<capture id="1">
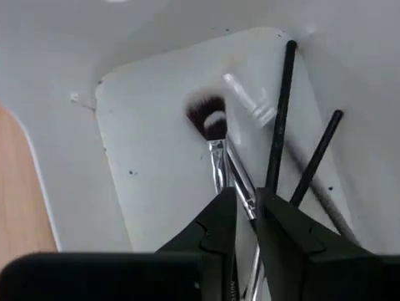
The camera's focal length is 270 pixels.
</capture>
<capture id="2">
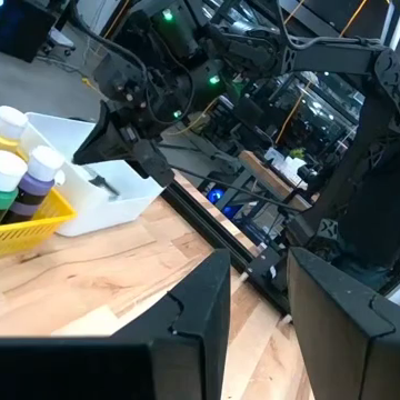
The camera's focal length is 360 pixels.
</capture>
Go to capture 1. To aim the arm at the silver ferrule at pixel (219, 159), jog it 0.011 m left and 0.003 m up.
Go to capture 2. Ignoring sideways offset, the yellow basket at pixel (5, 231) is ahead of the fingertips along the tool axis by 0.173 m.
